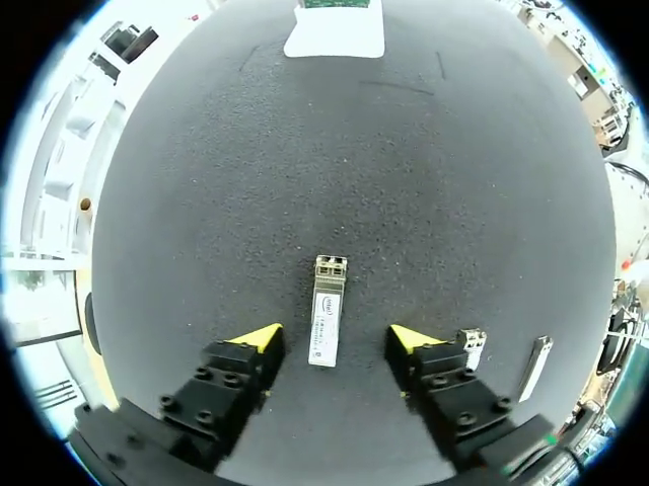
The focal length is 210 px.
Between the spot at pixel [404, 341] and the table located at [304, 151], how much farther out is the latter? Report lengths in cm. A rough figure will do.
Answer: 3 centimetres
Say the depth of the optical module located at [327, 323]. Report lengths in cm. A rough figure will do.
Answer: 10 centimetres
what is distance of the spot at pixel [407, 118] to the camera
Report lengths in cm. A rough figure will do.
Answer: 11 centimetres
